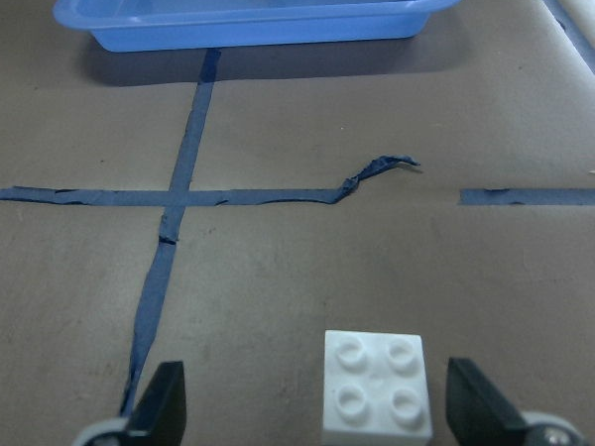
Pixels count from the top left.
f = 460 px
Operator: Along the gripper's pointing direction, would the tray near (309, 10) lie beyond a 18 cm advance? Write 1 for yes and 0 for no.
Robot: 0
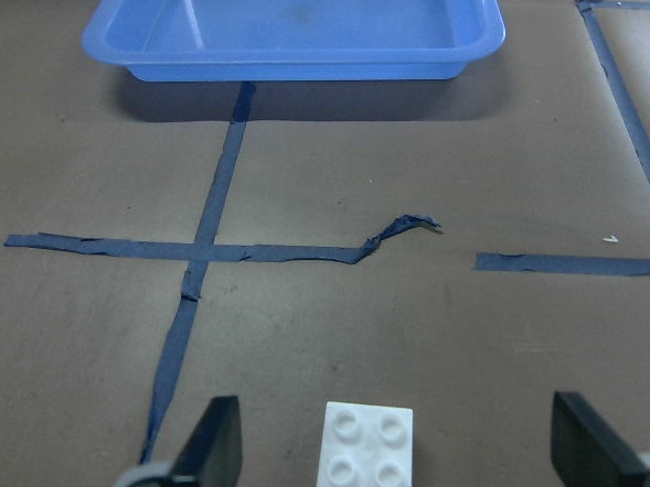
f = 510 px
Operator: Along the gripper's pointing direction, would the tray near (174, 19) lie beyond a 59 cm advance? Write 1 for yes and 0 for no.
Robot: 0
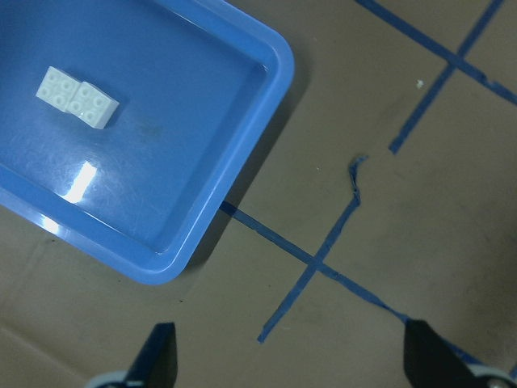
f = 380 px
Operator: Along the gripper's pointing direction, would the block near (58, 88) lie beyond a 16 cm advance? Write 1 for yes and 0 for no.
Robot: 1
